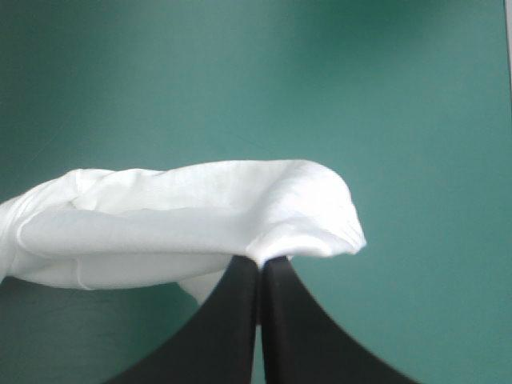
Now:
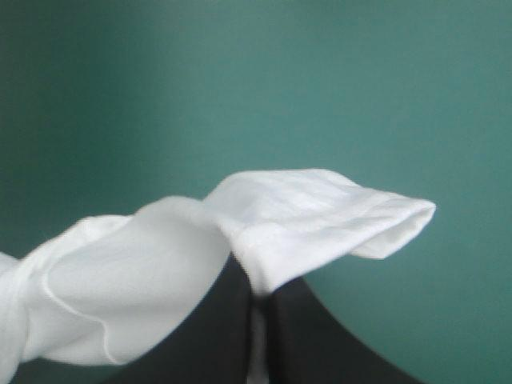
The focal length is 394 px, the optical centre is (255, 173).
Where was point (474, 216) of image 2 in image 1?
[415, 279]
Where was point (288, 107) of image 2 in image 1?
[294, 156]
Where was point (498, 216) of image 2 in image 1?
[432, 283]
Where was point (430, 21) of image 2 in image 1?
[408, 124]
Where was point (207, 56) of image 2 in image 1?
[240, 97]
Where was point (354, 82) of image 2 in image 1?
[347, 151]
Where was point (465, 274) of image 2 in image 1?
[402, 324]
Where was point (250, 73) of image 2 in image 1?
[270, 121]
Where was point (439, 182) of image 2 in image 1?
[395, 245]
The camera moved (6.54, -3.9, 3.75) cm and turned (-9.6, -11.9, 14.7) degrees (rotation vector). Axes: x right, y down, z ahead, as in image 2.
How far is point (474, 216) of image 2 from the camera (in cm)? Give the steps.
Same point in image 1: (415, 279)
Lens distortion: small
Without the rotation = (415, 279) rotated by (9.6, 11.9, -14.7) degrees = (531, 161)
Shift in x = 531 − 474 = 57 px
Pixels from centre = 531 − 255 = 276 px
Depth = (focal length × move right − pixels from centre × move ahead) / shift = (394 × 6.54 − 276 × 3.75) / 57 = (2576.76 − 1035) / 57 = 1541.76 / 57 = 27.0 cm
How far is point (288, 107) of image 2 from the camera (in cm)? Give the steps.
Same point in image 1: (294, 156)
Lens distortion: small
Without the rotation = (294, 156) rotated by (9.6, 11.9, -14.7) degrees = (366, 66)
Shift in x = 366 − 288 = 78 px
Pixels from centre = 366 − 255 = 111 px
Depth = (focal length × move right − pixels from centre × move ahead) / shift = (394 × 6.54 − 111 × 3.75) / 78 = (2576.76 − 416.25) / 78 = 2160.51 / 78 = 27.7 cm
